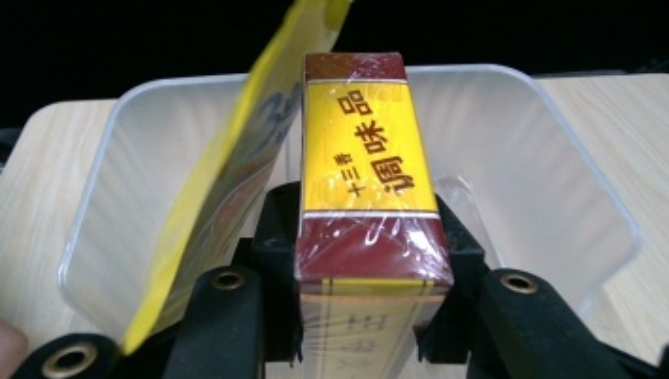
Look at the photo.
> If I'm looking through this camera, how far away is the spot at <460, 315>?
79mm.
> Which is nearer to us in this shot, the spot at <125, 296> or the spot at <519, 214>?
The spot at <125, 296>.
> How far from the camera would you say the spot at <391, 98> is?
91mm.
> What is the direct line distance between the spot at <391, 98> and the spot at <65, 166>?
302mm.
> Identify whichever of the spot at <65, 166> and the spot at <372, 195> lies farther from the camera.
The spot at <65, 166>.
